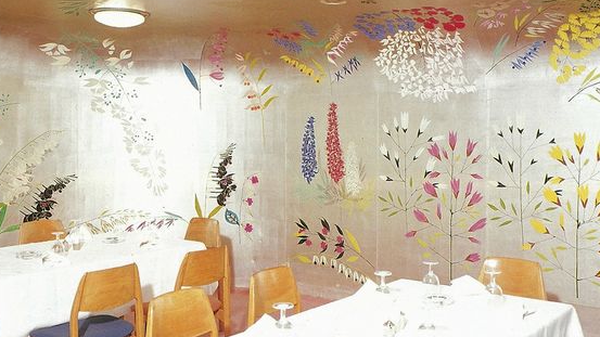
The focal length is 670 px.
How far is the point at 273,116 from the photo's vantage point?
657cm

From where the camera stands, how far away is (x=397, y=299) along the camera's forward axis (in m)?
3.25

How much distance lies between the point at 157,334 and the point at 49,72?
3.99m

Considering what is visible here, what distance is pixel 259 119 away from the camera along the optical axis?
6.65m

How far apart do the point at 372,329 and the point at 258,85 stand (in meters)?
4.19

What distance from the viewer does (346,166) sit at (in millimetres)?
6096

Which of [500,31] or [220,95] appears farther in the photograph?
[220,95]

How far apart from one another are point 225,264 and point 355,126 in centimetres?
227

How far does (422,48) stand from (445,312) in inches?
120

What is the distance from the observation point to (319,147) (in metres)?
6.30

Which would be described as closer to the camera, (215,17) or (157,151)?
(215,17)

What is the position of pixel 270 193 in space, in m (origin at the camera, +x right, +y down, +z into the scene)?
(-0.29, 0.25, 6.64)

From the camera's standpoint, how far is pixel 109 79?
251 inches

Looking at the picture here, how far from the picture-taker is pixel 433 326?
8.86ft

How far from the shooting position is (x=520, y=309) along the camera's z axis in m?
2.99

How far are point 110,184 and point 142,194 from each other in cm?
33

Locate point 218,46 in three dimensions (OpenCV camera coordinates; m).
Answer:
(-0.79, -1.20, 6.54)

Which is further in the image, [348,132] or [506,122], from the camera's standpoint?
[348,132]

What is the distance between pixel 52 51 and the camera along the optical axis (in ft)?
19.8

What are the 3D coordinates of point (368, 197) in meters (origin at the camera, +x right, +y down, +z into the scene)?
(0.61, 0.26, 5.97)

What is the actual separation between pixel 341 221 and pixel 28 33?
3215 millimetres
